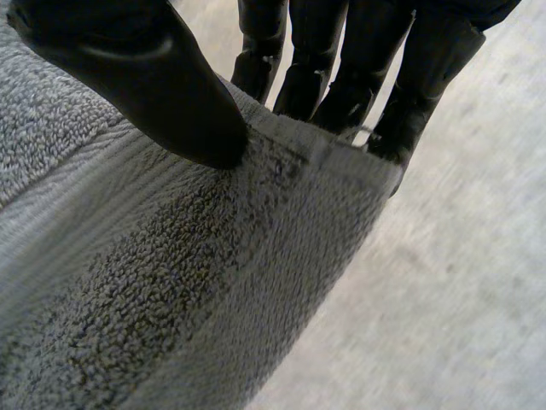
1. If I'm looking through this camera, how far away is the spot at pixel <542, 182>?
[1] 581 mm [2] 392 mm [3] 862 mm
[1]
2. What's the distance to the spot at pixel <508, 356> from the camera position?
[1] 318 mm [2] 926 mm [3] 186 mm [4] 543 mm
[4]
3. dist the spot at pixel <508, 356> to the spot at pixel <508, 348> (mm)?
13 mm
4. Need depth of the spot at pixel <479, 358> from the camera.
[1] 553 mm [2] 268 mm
[1]
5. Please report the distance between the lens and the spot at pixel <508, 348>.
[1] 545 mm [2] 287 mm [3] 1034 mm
[1]
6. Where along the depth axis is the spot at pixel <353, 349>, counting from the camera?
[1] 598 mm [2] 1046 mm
[1]
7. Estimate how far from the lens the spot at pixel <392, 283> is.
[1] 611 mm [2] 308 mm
[1]
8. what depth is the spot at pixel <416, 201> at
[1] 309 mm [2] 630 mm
[2]
